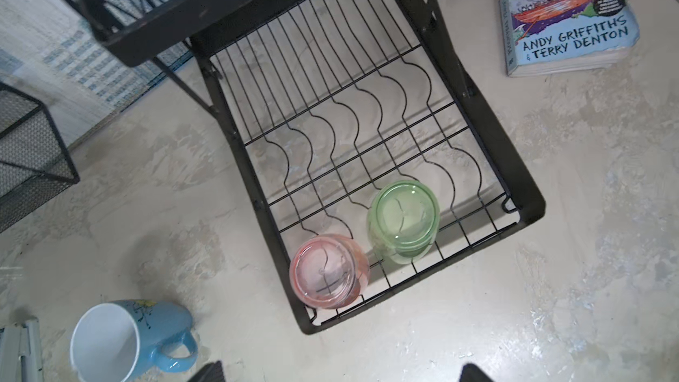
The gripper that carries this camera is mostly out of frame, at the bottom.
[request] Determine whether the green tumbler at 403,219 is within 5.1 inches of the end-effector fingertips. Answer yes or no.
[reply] No
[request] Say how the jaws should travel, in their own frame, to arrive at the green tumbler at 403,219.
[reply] Measured from the fingertips in the tool frame, the green tumbler at 403,219 lies 2.3 inches to the right, 0.9 inches down and 6.5 inches forward.
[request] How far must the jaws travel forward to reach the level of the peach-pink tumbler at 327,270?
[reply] 5.8 inches from the fingertips.
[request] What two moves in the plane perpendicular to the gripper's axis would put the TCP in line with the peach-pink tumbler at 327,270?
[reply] Go 0.5 inches to the left and 2.4 inches down.
